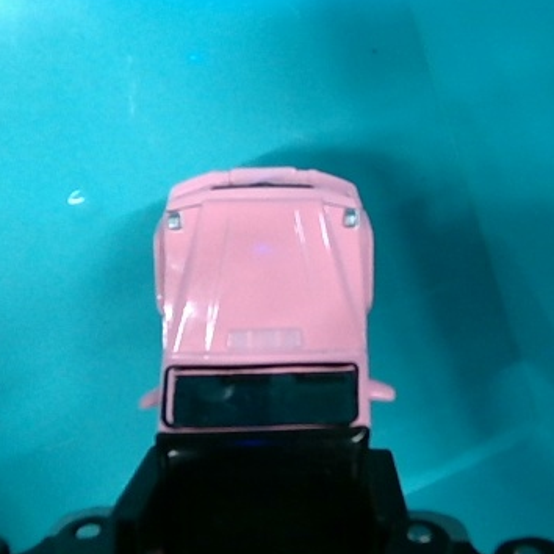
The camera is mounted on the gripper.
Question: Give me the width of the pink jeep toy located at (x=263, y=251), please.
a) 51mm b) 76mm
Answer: a

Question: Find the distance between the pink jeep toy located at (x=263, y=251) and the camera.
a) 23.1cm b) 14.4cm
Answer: b

